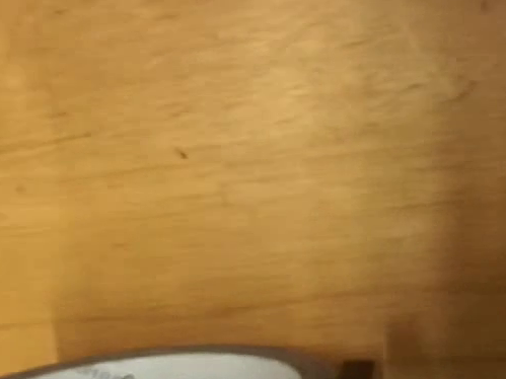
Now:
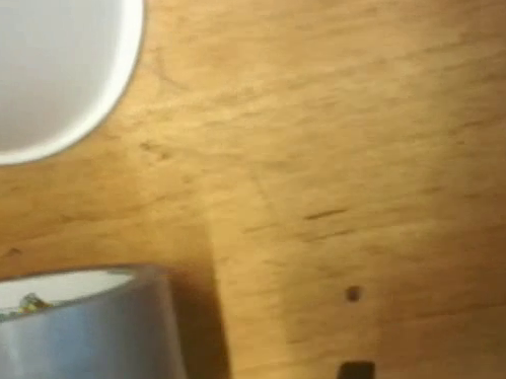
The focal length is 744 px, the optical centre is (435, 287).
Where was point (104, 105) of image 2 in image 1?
out of view
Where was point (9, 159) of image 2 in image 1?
out of view
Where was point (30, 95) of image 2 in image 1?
out of view
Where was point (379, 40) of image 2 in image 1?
out of view
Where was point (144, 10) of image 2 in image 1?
out of view
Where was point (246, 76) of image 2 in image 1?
out of view
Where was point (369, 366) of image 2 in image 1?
on the gripper
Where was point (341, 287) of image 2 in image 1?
out of view
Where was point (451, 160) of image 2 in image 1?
out of view
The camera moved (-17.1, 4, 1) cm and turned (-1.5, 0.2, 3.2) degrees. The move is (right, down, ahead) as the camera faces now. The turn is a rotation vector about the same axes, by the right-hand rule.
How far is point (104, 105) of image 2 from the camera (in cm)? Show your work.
In image 1: out of view, so can't triangulate
Depth ~ 20.2 cm
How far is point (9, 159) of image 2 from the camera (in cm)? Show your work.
In image 1: out of view, so can't triangulate
Depth ~ 20.6 cm
